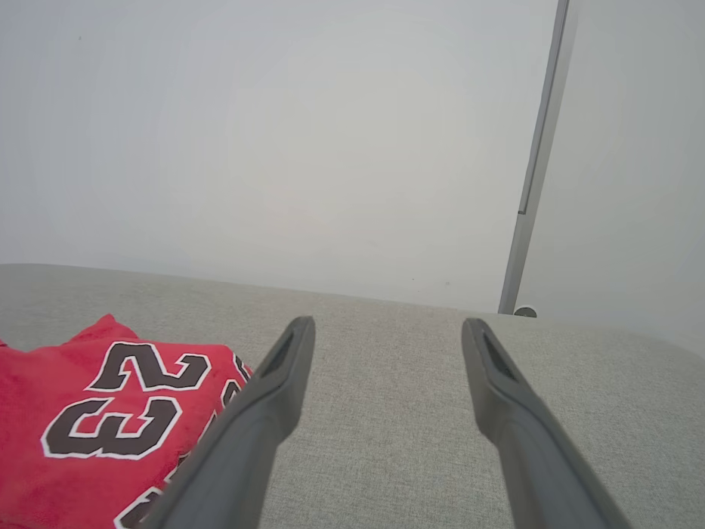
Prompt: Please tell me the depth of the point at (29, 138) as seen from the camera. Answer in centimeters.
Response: 73.6

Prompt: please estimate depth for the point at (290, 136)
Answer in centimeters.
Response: 63.4

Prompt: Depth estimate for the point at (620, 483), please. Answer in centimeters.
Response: 23.6

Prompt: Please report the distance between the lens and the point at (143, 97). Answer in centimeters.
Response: 65.9

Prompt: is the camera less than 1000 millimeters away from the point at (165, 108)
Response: Yes

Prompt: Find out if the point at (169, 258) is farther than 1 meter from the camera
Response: No

